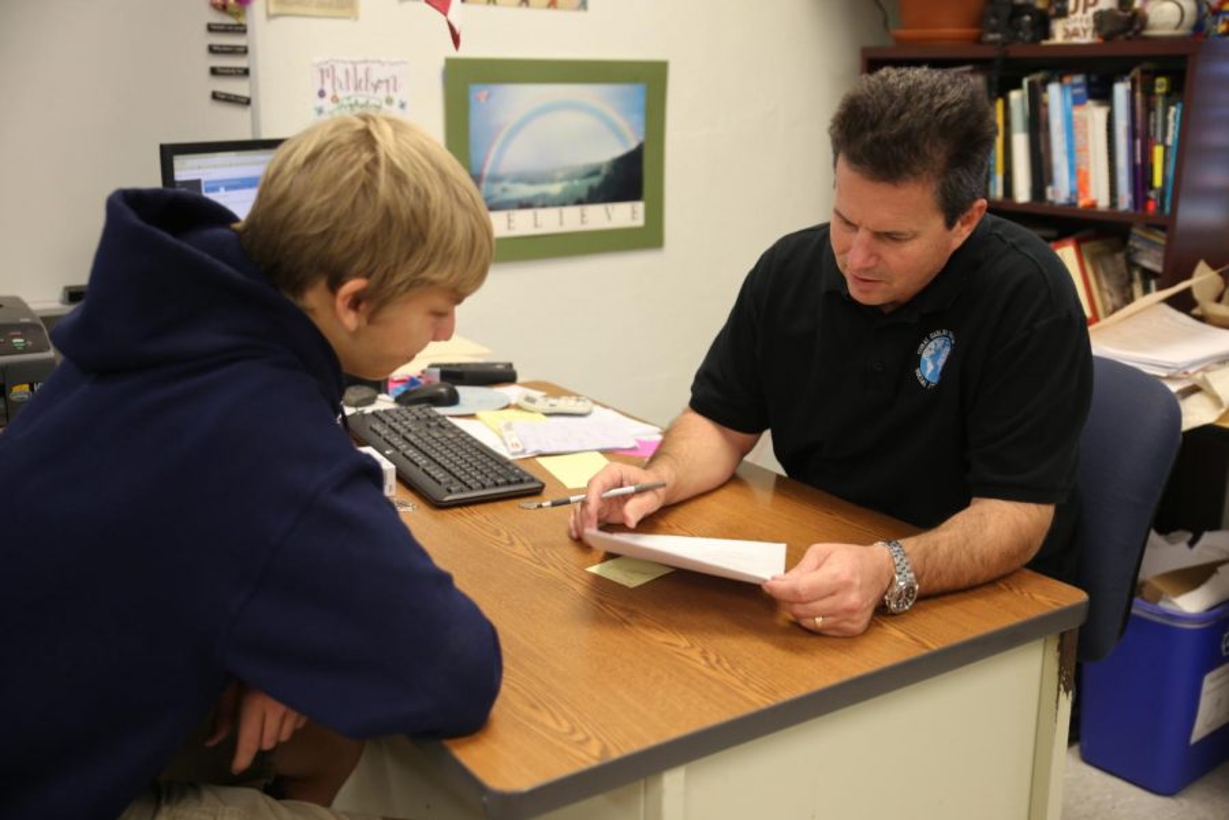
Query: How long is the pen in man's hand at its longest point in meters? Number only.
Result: 0.17
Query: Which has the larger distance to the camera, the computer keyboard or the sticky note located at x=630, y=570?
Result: computer keyboard
